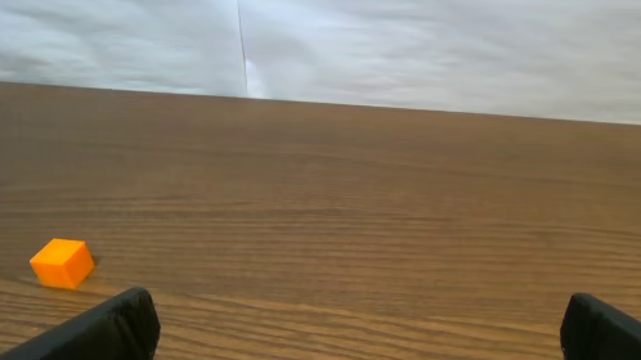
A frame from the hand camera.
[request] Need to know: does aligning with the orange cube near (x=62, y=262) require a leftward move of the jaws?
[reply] Yep
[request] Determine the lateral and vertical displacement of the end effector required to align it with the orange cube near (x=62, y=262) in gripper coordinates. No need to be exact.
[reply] Shift 9 in left and 5 in down.
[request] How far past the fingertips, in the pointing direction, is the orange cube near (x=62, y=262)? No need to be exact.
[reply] About 7 in, forward only.
